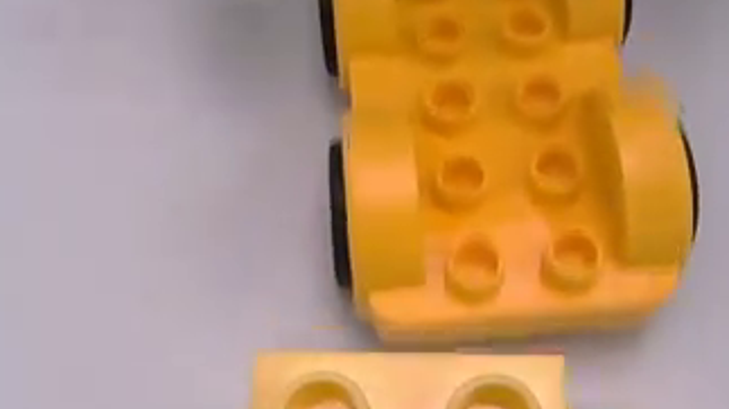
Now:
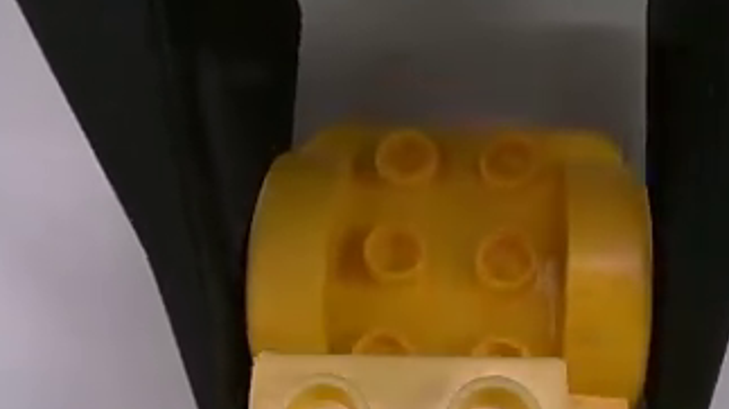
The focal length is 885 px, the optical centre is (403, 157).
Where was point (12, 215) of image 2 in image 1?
[99, 22]
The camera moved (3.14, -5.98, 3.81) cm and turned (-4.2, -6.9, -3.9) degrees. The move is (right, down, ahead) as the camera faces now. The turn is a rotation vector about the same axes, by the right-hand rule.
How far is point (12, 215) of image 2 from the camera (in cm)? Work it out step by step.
Same point in image 1: (99, 22)
Lens distortion: small
Corrected for the turn = (99, 22) rotated by (4.2, 6.9, 3.9) degrees = (222, -56)
Parallax in y = -56 − 215 = -271 px
Pixels from centre = -56 − 157 = -213 px
Depth = (focal length × move down − pixels from centre × move ahead) ÷ parallax = (885 × (-5.98) − (-213) × 3.81) ÷ (-271) = (-5292.3 − (-811.53)) ÷ (-271) = -4480.77 ÷ (-271) = 16.5 cm
